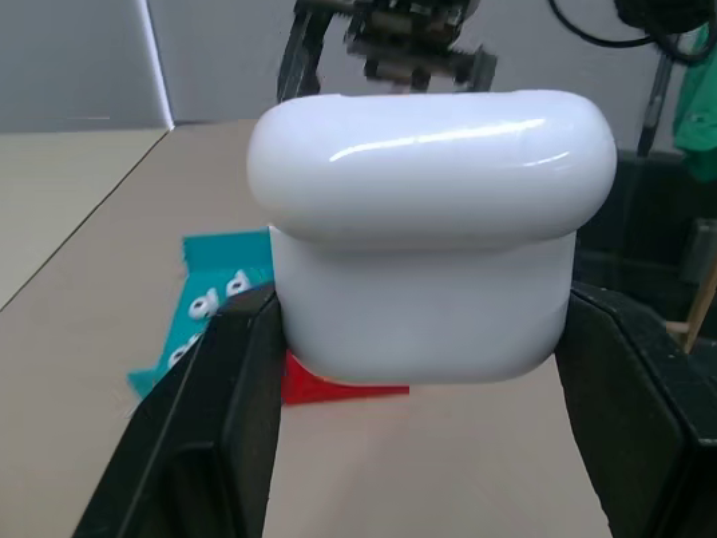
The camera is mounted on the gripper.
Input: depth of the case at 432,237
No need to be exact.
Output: 75 millimeters or so.
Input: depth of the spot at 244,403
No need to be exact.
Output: Looks like 66 millimeters.
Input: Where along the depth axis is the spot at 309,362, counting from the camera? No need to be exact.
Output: The depth is 92 millimeters.
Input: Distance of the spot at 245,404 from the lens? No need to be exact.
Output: Maybe 67 millimeters.
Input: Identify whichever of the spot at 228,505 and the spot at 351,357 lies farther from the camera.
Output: The spot at 351,357.
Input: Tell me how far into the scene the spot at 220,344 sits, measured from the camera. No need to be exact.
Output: Depth: 75 millimeters.
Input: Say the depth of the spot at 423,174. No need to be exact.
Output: Roughly 70 millimeters.
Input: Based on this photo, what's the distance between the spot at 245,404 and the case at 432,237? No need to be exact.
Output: Somewhere around 34 millimeters.
